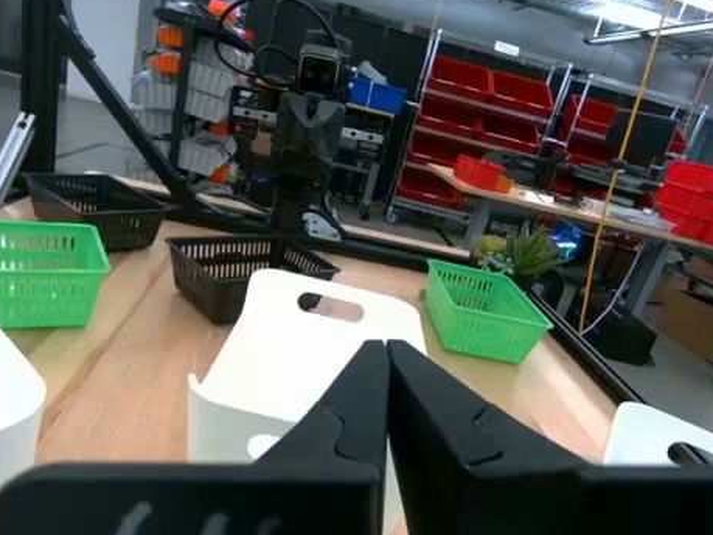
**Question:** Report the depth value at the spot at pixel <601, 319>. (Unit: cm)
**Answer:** 289.9 centimetres

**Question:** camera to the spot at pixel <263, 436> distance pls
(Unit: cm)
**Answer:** 24.8 centimetres

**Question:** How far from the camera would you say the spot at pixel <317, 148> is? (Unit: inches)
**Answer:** 21.4 inches

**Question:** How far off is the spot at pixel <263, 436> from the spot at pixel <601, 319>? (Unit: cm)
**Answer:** 301.8 centimetres

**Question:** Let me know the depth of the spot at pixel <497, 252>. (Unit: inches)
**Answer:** 27.6 inches

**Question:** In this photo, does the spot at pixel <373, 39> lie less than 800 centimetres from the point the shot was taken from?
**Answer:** Yep

